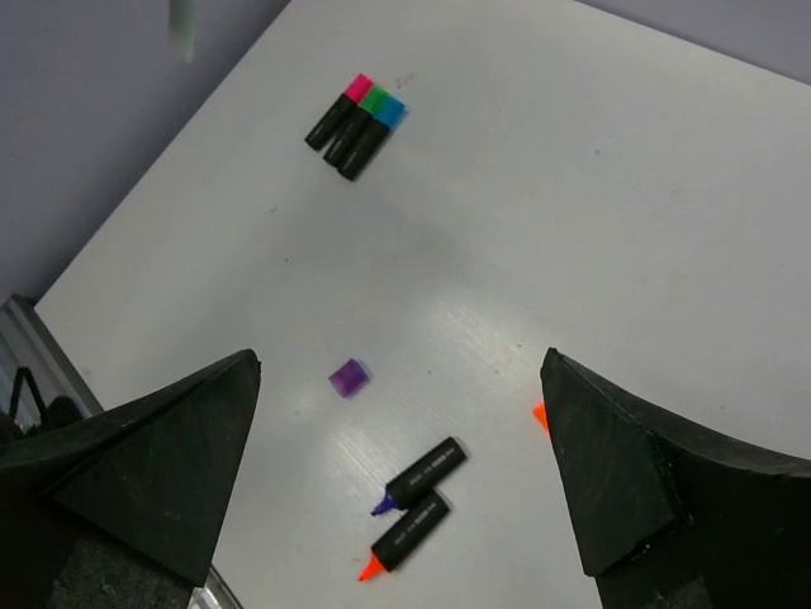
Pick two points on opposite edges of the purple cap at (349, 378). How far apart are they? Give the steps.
Physical size: about 3.2 cm
Edge pixels: (336, 389), (362, 368)
Size in the image = sqrt((362 - 336)^2 + (389 - 368)^2) = 33 px
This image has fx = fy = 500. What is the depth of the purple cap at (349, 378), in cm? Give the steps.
Distance from the camera = focal length * physical size / size in the image = 500 * 3.2 / 33 = 48.5 cm
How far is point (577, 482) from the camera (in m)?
0.118
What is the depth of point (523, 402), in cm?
43.9
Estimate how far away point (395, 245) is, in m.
0.526
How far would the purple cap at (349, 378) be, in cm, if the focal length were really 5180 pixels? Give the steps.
Distance from the camera = focal length * physical size / size in the image = 5180 * 3.2 / 33 = 502.3 cm
